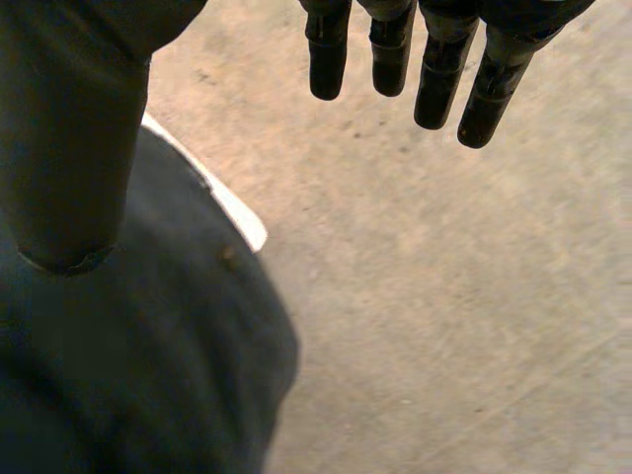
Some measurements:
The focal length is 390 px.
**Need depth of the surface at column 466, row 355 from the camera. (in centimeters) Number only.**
68.8

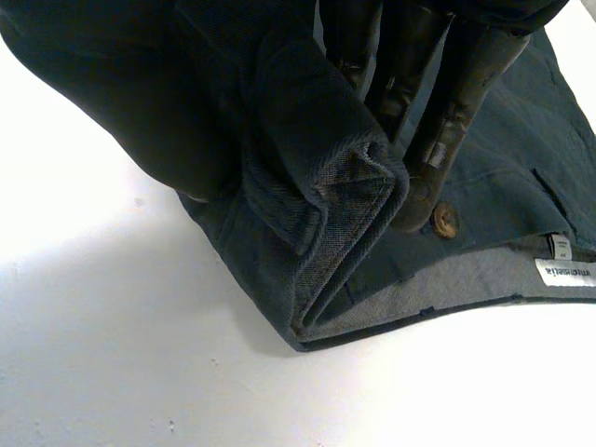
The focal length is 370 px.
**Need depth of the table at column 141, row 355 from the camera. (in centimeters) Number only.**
12.8

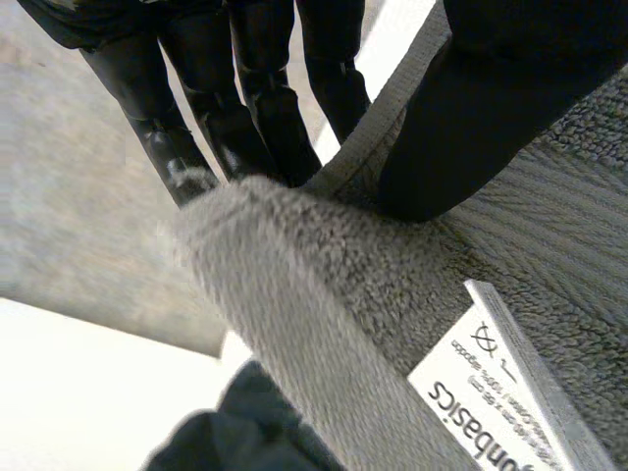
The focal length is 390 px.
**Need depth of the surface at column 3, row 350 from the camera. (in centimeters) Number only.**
48.1

